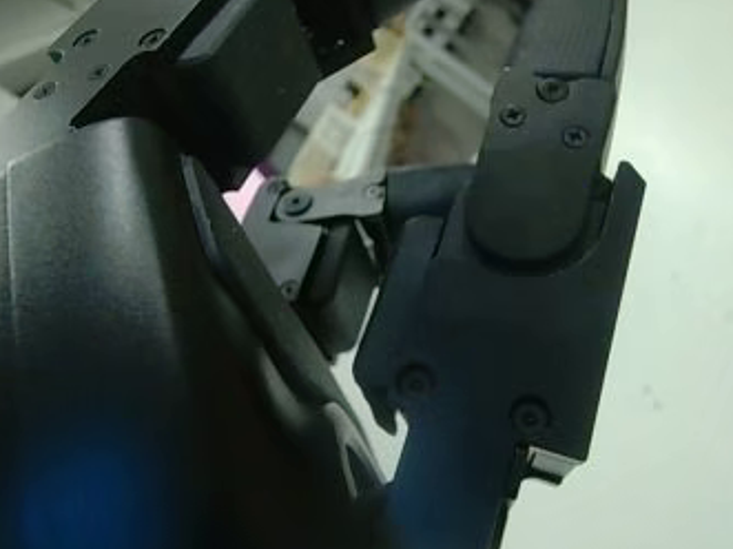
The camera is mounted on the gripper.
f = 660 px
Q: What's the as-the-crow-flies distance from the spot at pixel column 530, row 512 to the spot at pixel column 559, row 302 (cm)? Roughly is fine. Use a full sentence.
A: Going straight from the spot at pixel column 530, row 512 to the spot at pixel column 559, row 302 covers 22 cm.
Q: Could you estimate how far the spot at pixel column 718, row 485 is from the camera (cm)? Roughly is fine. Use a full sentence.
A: The depth of the spot at pixel column 718, row 485 is 19 cm.
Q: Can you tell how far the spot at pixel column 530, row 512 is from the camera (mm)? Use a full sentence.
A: The range from the camera to the spot at pixel column 530, row 512 is 273 mm.
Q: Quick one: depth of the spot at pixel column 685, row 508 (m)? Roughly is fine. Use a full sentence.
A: The spot at pixel column 685, row 508 lies at roughly 0.20 m from the camera.
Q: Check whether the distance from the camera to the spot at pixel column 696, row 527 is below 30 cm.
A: Yes.
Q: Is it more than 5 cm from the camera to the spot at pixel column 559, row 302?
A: Yes.
